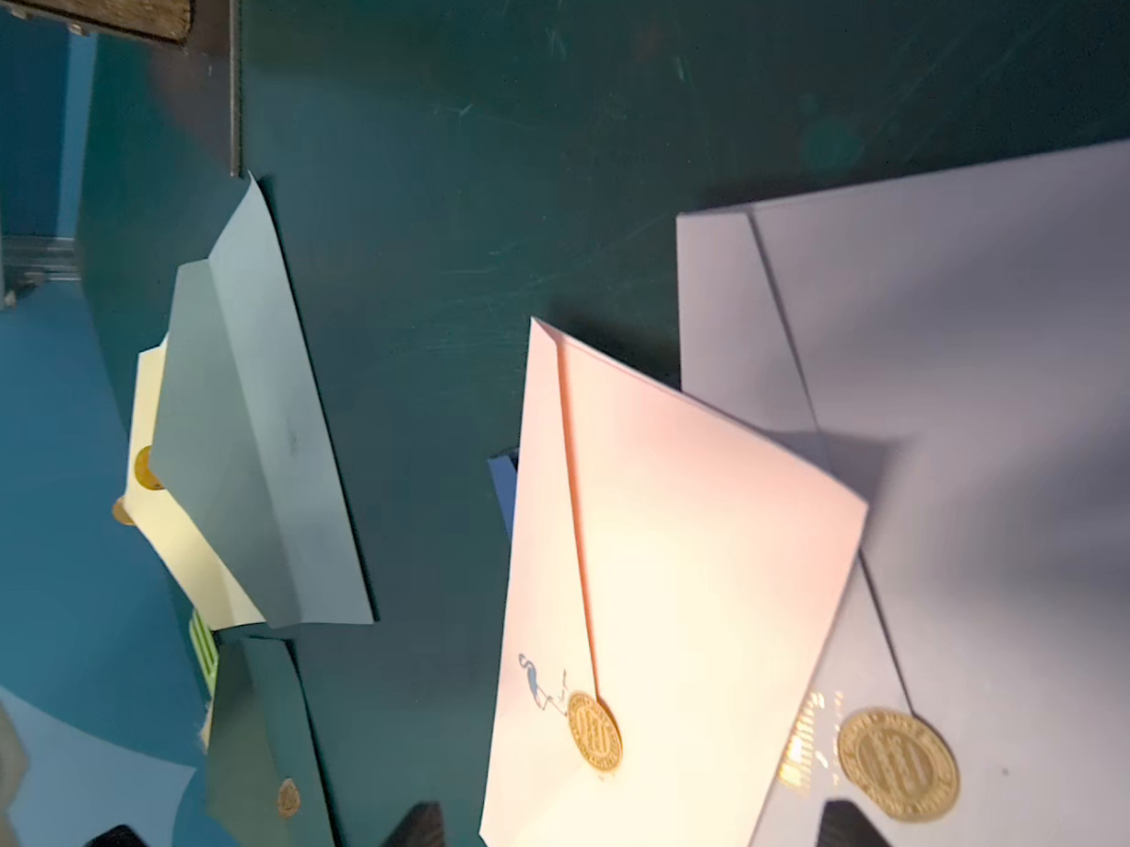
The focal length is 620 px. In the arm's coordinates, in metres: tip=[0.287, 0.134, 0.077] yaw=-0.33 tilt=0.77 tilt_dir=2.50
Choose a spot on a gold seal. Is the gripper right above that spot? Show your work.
Gold seal: at (897, 759)
Spot straight below the gripper: (829, 666)
Offset right in the image ≈ 0.017 m
Offset up in the image ≈ -0.015 m
Image right, in the arm's axes = (cos(yaw), sin(yaw)) = (cos(-0.33), sin(-0.33)) = (0.946, -0.324)
Image up, in the arm's axes = (-sin(yaw), cos(yaw)) = (0.324, 0.946)
Move = offset right · image right + offset up · image up = 0.017 · (0.946, -0.324) + (-0.015) · (0.324, 0.946) = (0.011, -0.020) m
New position = tip + move = (0.287, 0.134) + (0.011, -0.020) = (0.298, 0.114) m
Length of the move = √(0.011² + (-0.020)²) = 0.023 m
Lined up (within 0.02 m)? 0.023 ≥ 0.02, so no
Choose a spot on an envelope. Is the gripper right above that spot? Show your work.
Envelope: at (682, 533)
Spot straight below the gripper: (829, 666)
Offset right in the image ≈ -0.043 m
Offset up in the image ≈ 0.021 m
Image right, in the arm's axes = (cos(yaw), sin(yaw)) = (cos(-0.33), sin(-0.33)) = (0.946, -0.324)
Image up, in the arm's axes = (-sin(yaw), cos(yaw)) = (0.324, 0.946)
Move = offset right · image right + offset up · image up = -0.043 · (0.946, -0.324) + 0.021 · (0.324, 0.946) = (-0.034, 0.034) m
New position = tip + move = (0.287, 0.134) + (-0.034, 0.034) = (0.253, 0.168) m
Length of the move = √((-0.034)² + 0.034²) = 0.048 m
Lined up (within 0.02 m)? 0.048 ≥ 0.02, so no
